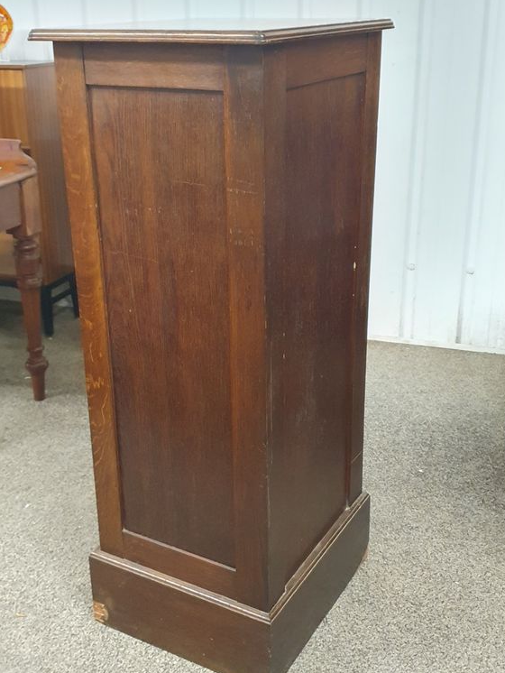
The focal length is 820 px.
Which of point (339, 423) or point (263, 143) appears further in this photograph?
point (339, 423)

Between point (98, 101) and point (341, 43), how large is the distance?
49 cm

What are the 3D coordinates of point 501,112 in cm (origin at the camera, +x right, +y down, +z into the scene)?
(98, -88, 324)

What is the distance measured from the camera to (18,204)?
2.90 metres

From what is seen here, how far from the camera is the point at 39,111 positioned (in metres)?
3.58

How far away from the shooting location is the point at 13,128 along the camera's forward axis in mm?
3553

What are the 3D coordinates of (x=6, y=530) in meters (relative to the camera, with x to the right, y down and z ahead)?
(-0.72, 0.57, 2.39)

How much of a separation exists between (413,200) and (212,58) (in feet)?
7.24

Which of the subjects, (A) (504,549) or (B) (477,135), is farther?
(B) (477,135)

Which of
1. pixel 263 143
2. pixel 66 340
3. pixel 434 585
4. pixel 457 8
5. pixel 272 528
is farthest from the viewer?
pixel 66 340

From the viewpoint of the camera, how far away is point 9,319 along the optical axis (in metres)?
4.11

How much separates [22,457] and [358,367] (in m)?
1.34

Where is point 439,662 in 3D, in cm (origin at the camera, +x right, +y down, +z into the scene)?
(43, 74, 187)

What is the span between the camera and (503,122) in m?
3.25

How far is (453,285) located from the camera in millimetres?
3531

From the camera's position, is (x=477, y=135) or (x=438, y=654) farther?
(x=477, y=135)

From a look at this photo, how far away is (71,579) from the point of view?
218cm

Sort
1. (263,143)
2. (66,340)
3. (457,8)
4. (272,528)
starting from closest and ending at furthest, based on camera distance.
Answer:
(263,143), (272,528), (457,8), (66,340)

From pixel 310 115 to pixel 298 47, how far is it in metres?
0.14

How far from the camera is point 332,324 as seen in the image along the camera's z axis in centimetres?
185

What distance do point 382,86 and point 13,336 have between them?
2.03m

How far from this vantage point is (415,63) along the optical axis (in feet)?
10.8

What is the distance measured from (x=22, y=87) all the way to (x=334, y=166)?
2223mm
